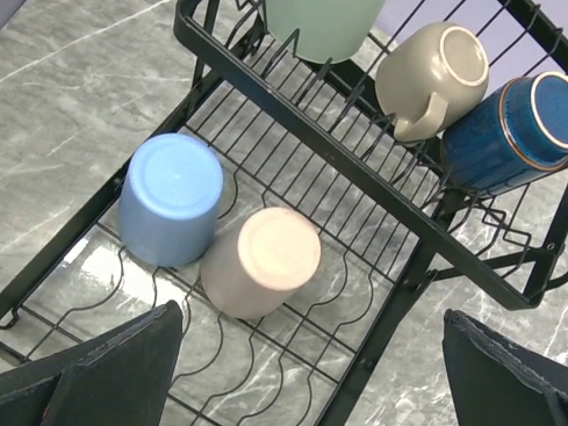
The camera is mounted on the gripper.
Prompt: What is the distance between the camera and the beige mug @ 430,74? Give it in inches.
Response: 10.9

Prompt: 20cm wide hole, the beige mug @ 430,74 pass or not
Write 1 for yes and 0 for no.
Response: 1

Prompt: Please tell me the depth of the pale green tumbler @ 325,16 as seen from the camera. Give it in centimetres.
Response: 26.0

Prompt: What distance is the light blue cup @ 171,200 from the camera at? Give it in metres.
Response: 0.297

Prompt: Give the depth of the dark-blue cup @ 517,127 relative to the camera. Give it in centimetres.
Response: 27.3

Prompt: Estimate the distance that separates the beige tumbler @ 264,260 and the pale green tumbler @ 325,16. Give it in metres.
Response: 0.156

